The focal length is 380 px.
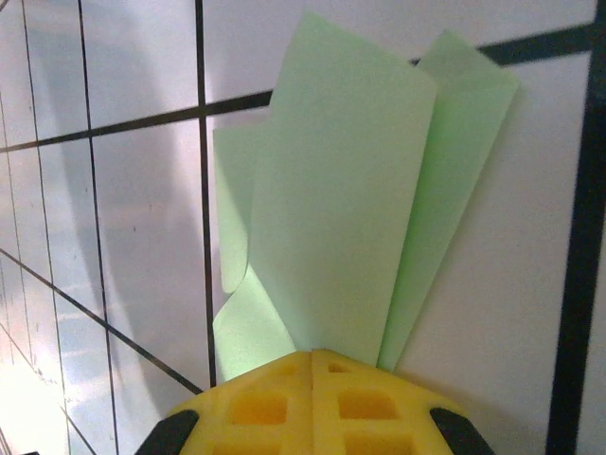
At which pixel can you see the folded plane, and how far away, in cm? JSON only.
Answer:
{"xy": [342, 190], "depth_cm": 8.2}

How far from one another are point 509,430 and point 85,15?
21.8 centimetres

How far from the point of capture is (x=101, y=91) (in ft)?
0.550

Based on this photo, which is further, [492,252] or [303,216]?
[303,216]

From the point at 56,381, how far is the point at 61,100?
216 mm

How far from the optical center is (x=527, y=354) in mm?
62

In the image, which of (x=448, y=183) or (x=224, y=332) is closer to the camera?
(x=448, y=183)

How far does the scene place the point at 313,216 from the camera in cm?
8.8

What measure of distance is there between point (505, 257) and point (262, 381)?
1.97 inches

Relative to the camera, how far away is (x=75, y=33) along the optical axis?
7.16 inches

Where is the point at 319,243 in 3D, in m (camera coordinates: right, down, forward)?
(0.004, 0.003, 0.088)

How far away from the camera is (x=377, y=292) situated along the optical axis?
0.080 meters

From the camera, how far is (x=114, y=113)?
16.1cm

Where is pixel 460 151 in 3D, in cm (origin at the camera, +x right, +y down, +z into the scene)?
(2.8, -1.4, 6.5)

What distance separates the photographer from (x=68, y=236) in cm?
22.5

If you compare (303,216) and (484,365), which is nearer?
(484,365)

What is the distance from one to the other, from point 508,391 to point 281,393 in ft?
0.133

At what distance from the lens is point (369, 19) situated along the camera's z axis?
7.5 centimetres
